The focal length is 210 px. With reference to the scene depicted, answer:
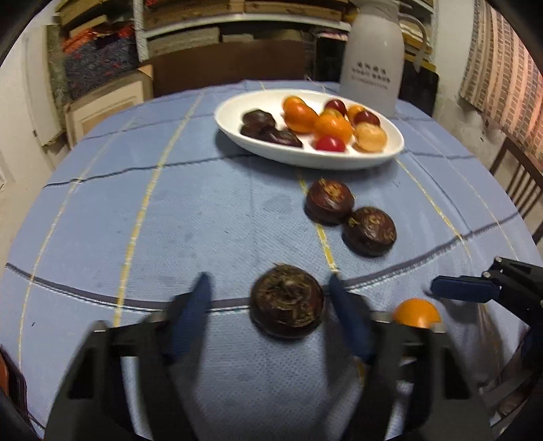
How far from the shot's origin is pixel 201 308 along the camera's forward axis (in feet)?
0.309

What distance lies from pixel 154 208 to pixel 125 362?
0.455 ft

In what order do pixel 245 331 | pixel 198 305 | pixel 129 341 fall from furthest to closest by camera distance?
1. pixel 245 331
2. pixel 198 305
3. pixel 129 341

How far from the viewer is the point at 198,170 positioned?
214 millimetres

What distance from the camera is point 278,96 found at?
324 mm

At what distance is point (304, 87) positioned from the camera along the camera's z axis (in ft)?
1.528

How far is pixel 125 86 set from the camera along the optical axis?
0.726 meters

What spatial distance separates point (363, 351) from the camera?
0.200 ft

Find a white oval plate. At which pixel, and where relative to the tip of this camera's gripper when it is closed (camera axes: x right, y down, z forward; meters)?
(238,109), offset (-0.045, -0.207, 0.149)

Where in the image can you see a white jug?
[373,51]

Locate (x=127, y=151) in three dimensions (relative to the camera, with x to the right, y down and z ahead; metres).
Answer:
(-0.220, -0.112, 0.257)

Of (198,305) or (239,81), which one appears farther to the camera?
(239,81)

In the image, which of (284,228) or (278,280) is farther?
(284,228)

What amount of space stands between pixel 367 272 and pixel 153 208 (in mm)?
192

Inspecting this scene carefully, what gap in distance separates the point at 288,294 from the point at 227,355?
52mm

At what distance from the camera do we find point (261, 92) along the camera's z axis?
0.313 m

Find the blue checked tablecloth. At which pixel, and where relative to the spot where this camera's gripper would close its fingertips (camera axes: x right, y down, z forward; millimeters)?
(136, 221), offset (-123, -37, 37)

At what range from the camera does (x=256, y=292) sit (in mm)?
108

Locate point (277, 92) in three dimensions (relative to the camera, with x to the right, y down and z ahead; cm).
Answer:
(1.6, -23.5, 32.4)

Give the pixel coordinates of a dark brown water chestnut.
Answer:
(287, 300)

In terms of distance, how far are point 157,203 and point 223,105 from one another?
172 millimetres
